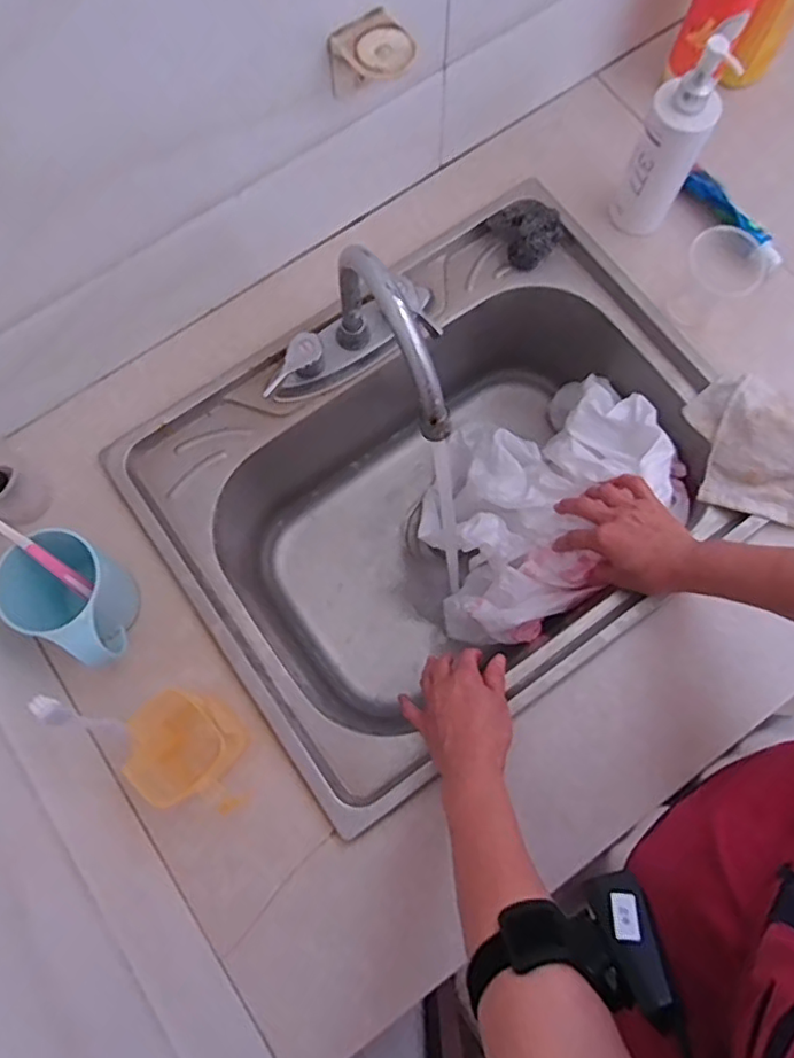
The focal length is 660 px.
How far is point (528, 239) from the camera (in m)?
0.644
